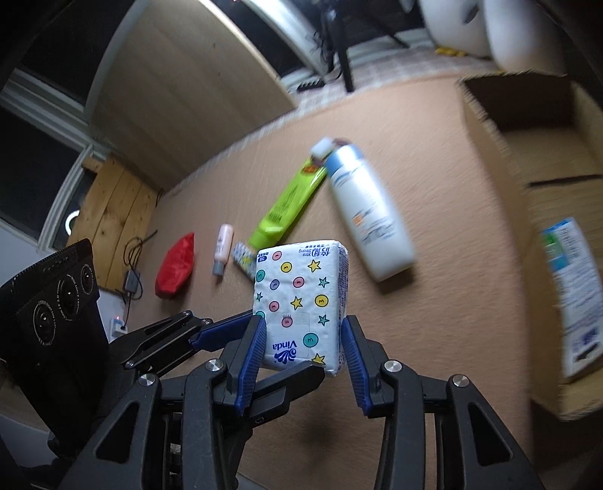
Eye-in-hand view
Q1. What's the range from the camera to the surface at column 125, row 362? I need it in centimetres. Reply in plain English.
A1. From the lens, the surface at column 125, row 362 is about 9.6 cm away.

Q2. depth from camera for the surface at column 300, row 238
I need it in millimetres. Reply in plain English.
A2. Looking through the camera, the surface at column 300, row 238 is about 249 mm away.

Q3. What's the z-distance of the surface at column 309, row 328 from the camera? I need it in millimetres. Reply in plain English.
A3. Measured from the camera, the surface at column 309, row 328 is 98 mm away.

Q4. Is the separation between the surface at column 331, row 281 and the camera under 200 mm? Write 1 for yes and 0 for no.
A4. 1

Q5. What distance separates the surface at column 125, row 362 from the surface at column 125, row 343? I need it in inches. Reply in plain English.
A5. The Euclidean distance from the surface at column 125, row 362 to the surface at column 125, row 343 measures 0.9 in.

